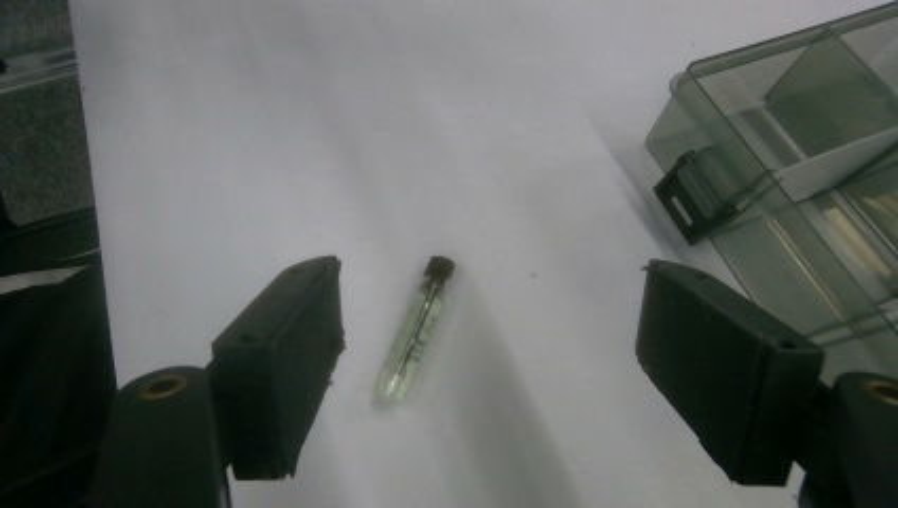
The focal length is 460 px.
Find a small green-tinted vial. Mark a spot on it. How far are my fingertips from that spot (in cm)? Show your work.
Where the fingertips would meet: pixel (484, 280), depth ≈ 11.2 cm
Small green-tinted vial: pixel (416, 333), depth ≈ 15.4 cm
Forward = object depth − fingertip depth = 15.4 − 11.2 = 4.2 cm
Right of the fingertips ≈ -1.9 cm
Down from the fingertips ≈ 2.0 cm
Total distance = √(forward² + right² + down²) = √(4.2² + (-1.9)² + 2.0²) = 5.0 cm
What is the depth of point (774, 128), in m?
0.20
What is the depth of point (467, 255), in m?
0.17
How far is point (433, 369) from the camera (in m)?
0.15
